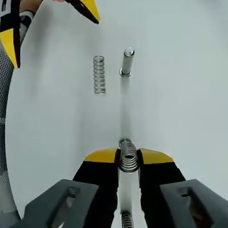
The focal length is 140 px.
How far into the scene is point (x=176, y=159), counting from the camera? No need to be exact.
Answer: 178 millimeters
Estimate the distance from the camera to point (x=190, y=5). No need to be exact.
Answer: 227 millimeters
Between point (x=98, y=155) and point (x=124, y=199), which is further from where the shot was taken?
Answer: point (x=124, y=199)
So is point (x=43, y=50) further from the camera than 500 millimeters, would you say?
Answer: no
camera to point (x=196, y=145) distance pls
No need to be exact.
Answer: 181 millimeters
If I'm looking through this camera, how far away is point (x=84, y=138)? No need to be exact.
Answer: 181 millimeters
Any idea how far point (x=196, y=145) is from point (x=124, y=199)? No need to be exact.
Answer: 132 millimeters
